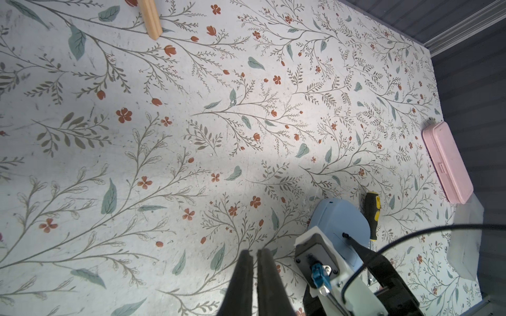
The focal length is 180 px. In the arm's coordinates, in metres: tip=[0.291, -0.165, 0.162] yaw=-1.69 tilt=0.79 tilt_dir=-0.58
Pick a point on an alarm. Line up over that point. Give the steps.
Alarm: at (339, 218)
Where the gripper would land: (205, 225)
Gap right in the image ~ 0.183 m
Gap up in the image ~ 0.004 m
Image right, in the arm's axes = (cos(yaw), sin(yaw)) = (cos(-1.69), sin(-1.69)) = (-0.119, -0.993)
Image up, in the arm's axes = (-sin(yaw), cos(yaw)) = (0.993, -0.119)
Move = gap right * image right + gap up * image up = 0.183 * (-0.119, -0.993) + 0.004 * (0.993, -0.119) = (-0.018, -0.182) m
Goal = tip + move = (0.291, -0.165) + (-0.018, -0.182) = (0.273, -0.347) m
Distance to move = sqrt((-0.018)**2 + (-0.182)**2) = 0.183 m
Lined up before moving (within 0.02 m)? 0.183 >= 0.02, so no
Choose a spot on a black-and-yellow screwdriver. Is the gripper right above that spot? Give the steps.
Black-and-yellow screwdriver: at (372, 211)
Where the gripper would land: (205, 225)
Gap right in the image ~ 0.296 m
Gap up in the image ~ 0.010 m
Image right, in the arm's axes = (cos(yaw), sin(yaw)) = (cos(-1.69), sin(-1.69)) = (-0.119, -0.993)
Image up, in the arm's axes = (-sin(yaw), cos(yaw)) = (0.993, -0.119)
Move = gap right * image right + gap up * image up = 0.296 * (-0.119, -0.993) + 0.010 * (0.993, -0.119) = (-0.025, -0.295) m
Goal = tip + move = (0.291, -0.165) + (-0.025, -0.295) = (0.266, -0.460) m
Distance to move = sqrt((-0.025)**2 + (-0.295)**2) = 0.296 m
Lined up (within 0.02 m)? 0.296 >= 0.02, so no
